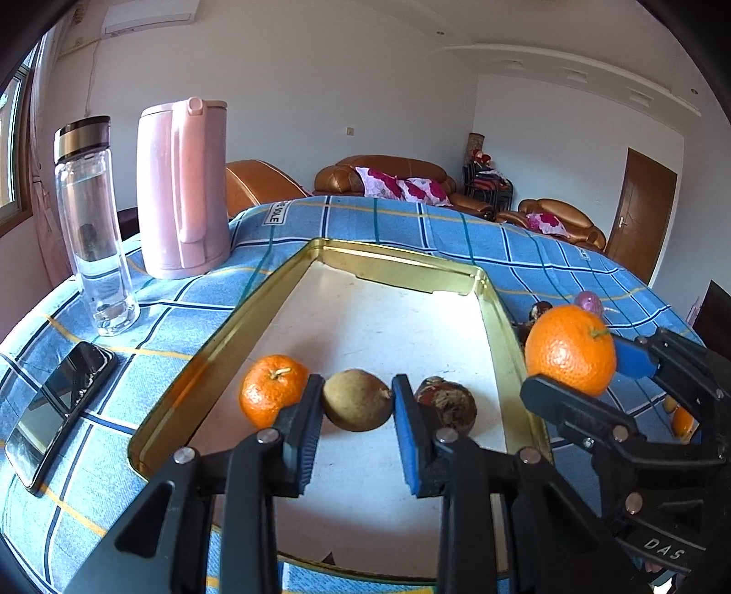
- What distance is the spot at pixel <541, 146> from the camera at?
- 2.9 metres
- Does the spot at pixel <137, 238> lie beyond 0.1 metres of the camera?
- yep
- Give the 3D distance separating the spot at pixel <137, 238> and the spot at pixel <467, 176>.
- 4.2 metres
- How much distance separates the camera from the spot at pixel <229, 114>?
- 1.7 metres
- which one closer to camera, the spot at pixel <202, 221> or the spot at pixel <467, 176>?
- the spot at pixel <202, 221>
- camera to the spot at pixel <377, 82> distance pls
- 2.3 metres
